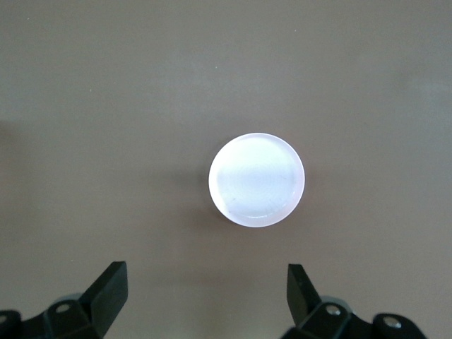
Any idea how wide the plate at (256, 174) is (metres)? 0.185 m
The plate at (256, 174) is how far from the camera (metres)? 0.542 m
